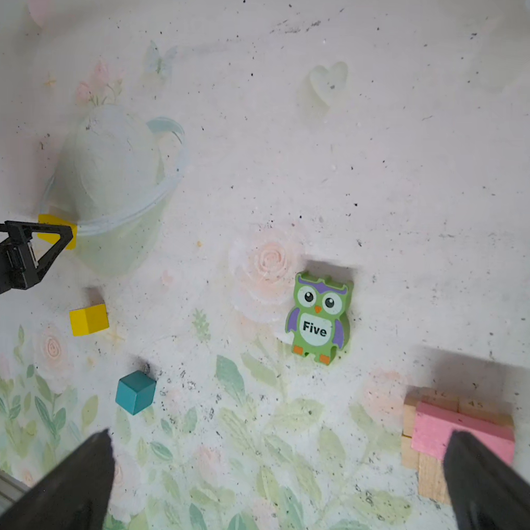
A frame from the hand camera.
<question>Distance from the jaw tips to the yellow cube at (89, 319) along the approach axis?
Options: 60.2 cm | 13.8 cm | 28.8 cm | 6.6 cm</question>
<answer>28.8 cm</answer>
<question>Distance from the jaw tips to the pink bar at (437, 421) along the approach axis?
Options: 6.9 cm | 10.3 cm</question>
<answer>10.3 cm</answer>
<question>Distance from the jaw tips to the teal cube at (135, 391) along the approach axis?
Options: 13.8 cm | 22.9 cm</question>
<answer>22.9 cm</answer>
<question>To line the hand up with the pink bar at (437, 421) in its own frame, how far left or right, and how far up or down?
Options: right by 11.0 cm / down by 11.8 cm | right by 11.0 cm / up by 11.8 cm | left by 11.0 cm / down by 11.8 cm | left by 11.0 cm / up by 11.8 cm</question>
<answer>right by 11.0 cm / down by 11.8 cm</answer>
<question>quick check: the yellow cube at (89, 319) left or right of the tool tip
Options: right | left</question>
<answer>left</answer>
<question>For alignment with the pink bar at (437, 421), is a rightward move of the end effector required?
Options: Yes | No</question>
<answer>Yes</answer>
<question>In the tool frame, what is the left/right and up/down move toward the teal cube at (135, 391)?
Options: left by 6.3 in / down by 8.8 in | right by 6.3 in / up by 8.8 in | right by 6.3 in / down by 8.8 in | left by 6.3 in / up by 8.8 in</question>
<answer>left by 6.3 in / down by 8.8 in</answer>
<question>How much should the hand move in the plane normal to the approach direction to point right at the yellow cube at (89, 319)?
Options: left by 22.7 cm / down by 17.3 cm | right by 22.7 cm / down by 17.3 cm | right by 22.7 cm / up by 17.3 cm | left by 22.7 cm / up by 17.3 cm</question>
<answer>left by 22.7 cm / down by 17.3 cm</answer>
